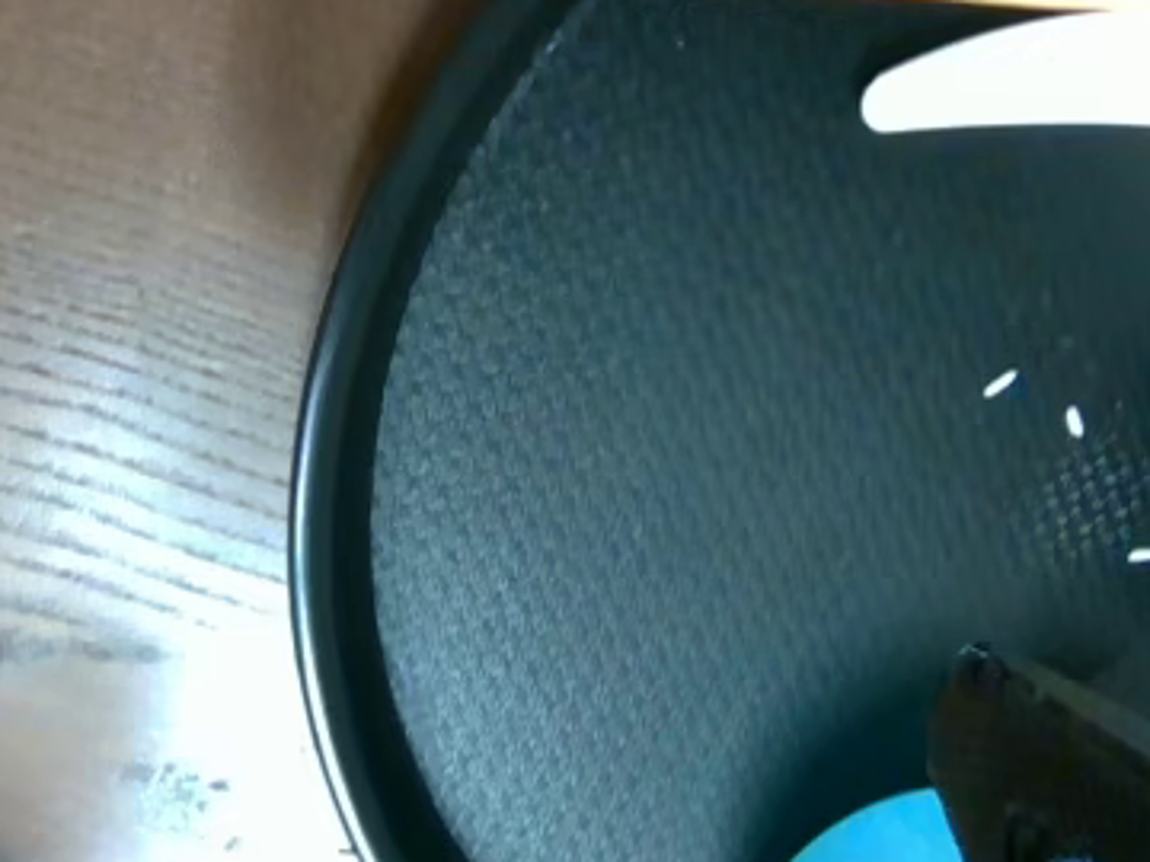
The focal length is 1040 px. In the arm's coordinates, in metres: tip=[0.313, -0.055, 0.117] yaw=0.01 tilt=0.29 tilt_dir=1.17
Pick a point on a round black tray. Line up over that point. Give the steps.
Round black tray: pixel (678, 506)
Going straight down, the gripper lands at: (375, 390)
Gap right in the image ~ 0.067 m
Gap up in the image ~ -0.029 m
Image right, in the arm's axes = (cos(yaw), sin(yaw)) = (cos(0.01), sin(0.01)) = (1.000, 0.010)
Image up, in the arm's axes = (-sin(yaw), cos(yaw)) = (-0.010, 1.000)
Move = gap right * image right + gap up * image up = 0.067 * (1.000, 0.010) + (-0.029) * (-0.010, 1.000) = (0.067, -0.028) m
Target = tip + move = (0.313, -0.055) + (0.067, -0.028) = (0.380, -0.083) m
Length of the move = sqrt(0.067**2 + (-0.028)**2) = 0.073 m
Lined up before the move (within 0.02 m)? 0.073 >= 0.02, so no
